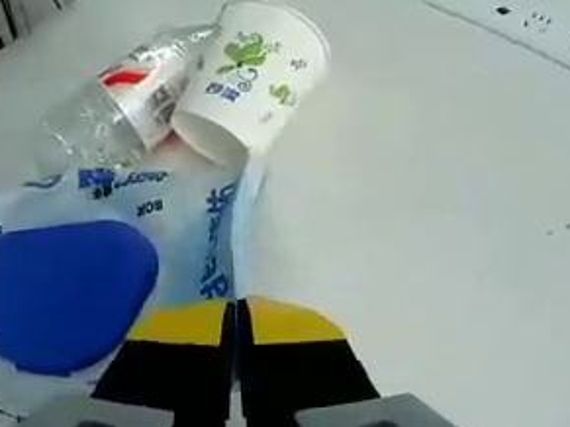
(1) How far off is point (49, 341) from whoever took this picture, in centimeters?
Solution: Around 15.3 cm
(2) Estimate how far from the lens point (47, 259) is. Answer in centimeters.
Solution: Around 17.0 cm
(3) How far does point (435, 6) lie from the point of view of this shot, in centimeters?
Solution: Around 27.4 cm
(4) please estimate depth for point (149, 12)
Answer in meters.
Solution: Around 0.390 m
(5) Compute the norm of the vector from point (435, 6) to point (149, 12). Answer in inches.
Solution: Around 11.7 in
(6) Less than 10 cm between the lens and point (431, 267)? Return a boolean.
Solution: False
